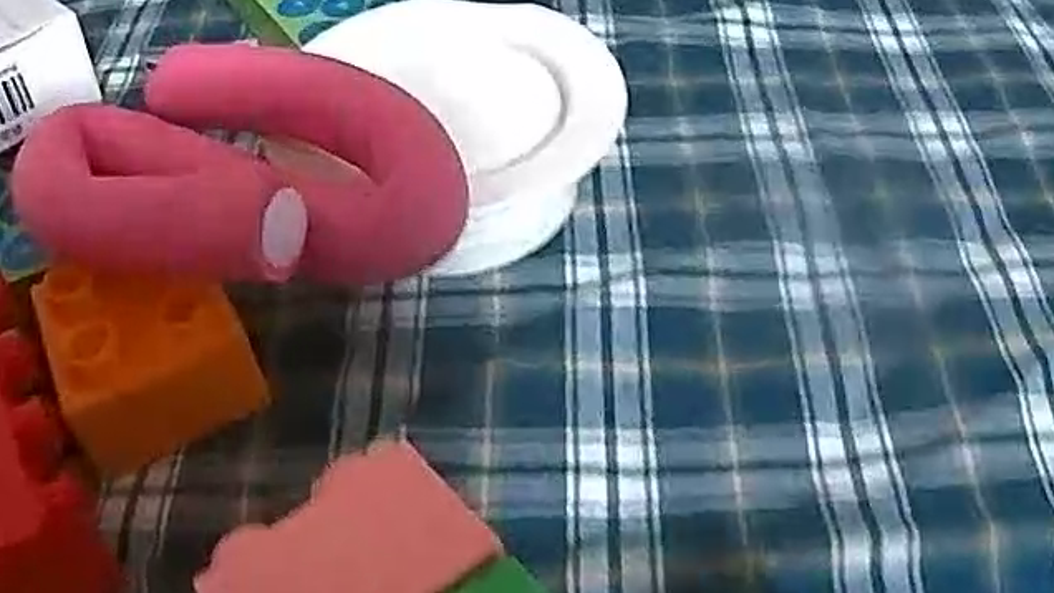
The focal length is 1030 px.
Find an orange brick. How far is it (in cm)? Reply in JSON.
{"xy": [151, 361], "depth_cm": 14.8}
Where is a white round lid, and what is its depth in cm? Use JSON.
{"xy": [516, 121], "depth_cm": 17.7}
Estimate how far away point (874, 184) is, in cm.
19.3
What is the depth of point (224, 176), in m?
0.141
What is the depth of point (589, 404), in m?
0.162
